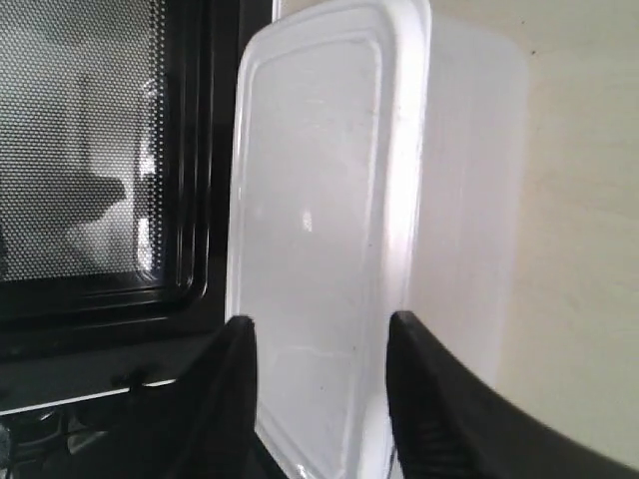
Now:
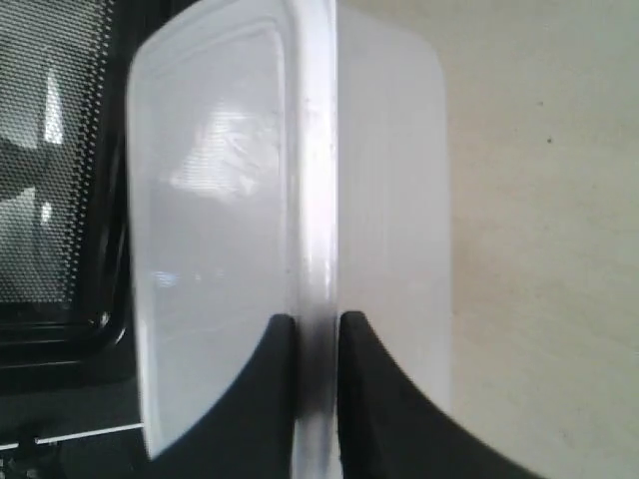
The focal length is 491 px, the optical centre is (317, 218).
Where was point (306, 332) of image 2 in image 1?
moved
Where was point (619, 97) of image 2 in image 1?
out of view
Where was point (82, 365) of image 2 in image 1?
[172, 321]
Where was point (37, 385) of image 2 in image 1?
[138, 339]
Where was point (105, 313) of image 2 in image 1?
[189, 277]
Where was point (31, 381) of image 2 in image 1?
[133, 336]
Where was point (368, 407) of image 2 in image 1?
on the gripper
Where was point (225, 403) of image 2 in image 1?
on the gripper
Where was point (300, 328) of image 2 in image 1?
moved
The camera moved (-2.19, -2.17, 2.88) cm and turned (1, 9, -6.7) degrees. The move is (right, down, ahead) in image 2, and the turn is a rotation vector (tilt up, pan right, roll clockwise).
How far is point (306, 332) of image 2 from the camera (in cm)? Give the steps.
In image 1: it moved, so can't triangulate
Depth ~ 10.8 cm
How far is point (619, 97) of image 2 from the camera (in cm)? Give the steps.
In image 1: out of view, so can't triangulate
Depth ~ 14.2 cm
